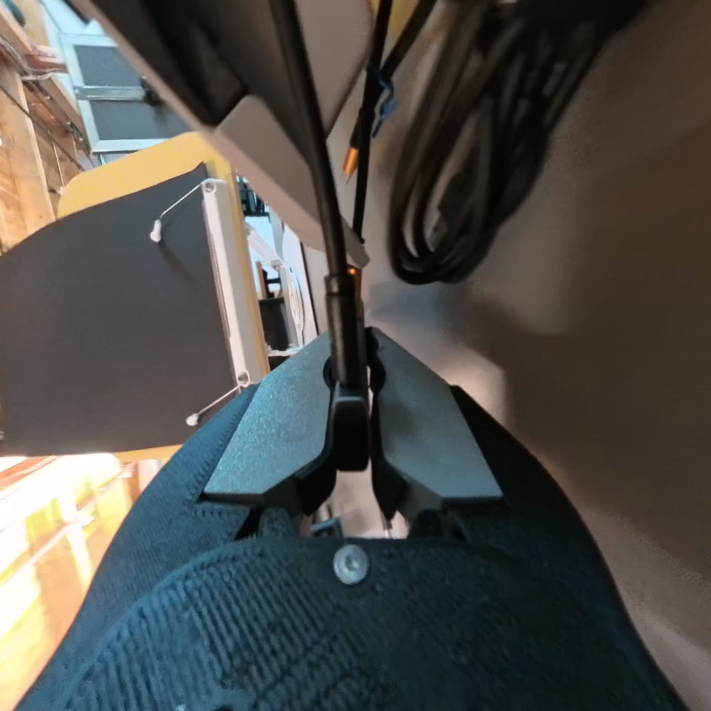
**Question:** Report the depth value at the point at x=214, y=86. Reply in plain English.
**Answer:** The camera is 70mm from the point at x=214, y=86.

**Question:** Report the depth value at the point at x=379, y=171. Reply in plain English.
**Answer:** The camera is 153mm from the point at x=379, y=171.

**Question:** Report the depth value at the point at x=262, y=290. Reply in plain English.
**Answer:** The camera is 2231mm from the point at x=262, y=290.

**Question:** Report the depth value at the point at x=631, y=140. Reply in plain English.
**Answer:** The camera is 58mm from the point at x=631, y=140.

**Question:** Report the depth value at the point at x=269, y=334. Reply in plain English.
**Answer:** The camera is 1877mm from the point at x=269, y=334.

